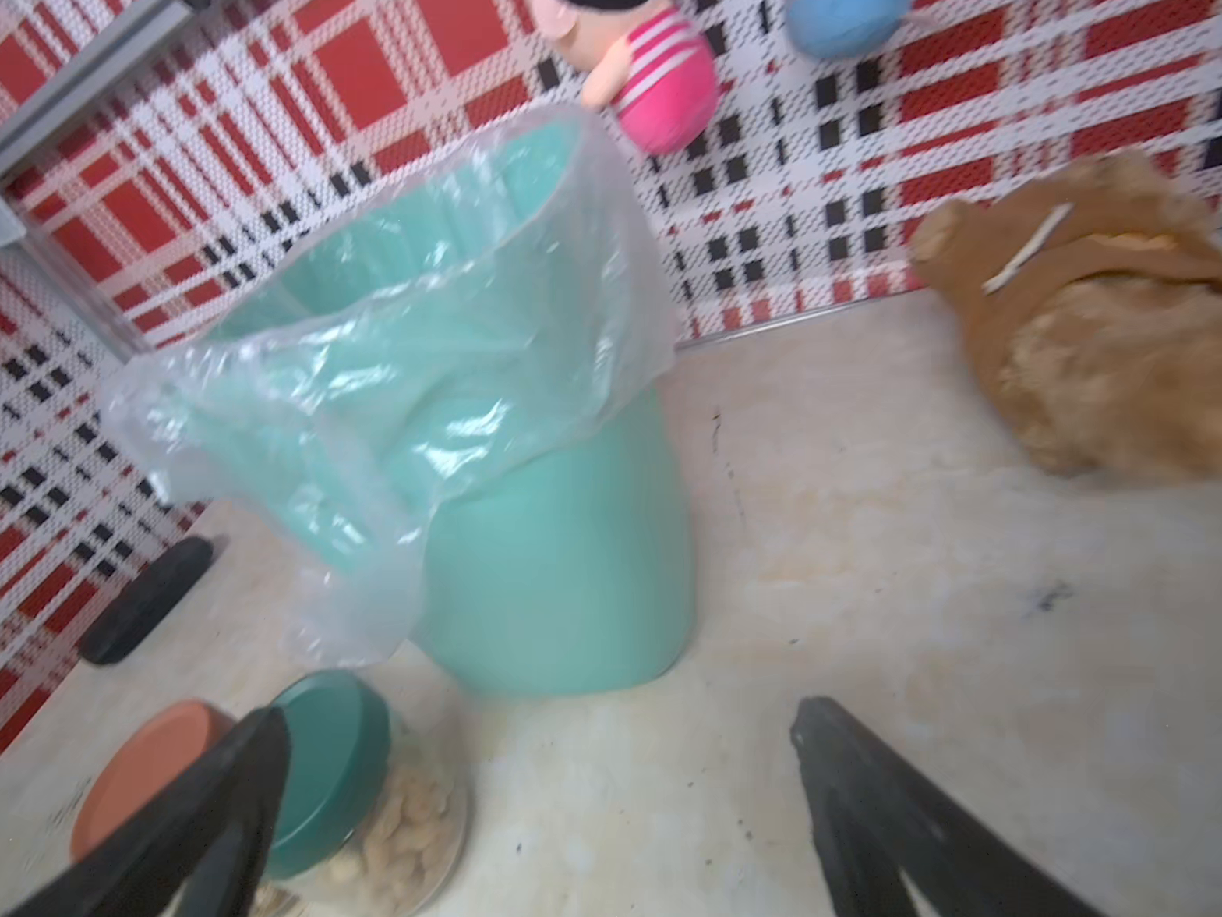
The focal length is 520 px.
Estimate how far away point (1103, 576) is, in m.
0.262
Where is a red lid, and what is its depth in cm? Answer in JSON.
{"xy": [191, 725], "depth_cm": 29.3}
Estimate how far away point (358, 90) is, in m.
0.522
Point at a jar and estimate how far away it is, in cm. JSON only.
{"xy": [372, 819], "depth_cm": 24.5}
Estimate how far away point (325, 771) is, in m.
0.236
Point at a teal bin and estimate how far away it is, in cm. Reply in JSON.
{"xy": [419, 401], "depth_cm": 17.8}
